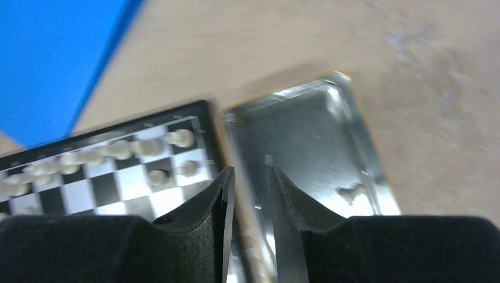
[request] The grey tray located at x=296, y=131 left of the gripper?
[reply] no
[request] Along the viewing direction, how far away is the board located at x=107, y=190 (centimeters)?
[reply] 26.2
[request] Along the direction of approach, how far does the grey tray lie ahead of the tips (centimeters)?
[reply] 9.0
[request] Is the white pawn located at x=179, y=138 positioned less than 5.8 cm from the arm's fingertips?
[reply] no
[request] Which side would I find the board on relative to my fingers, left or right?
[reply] left
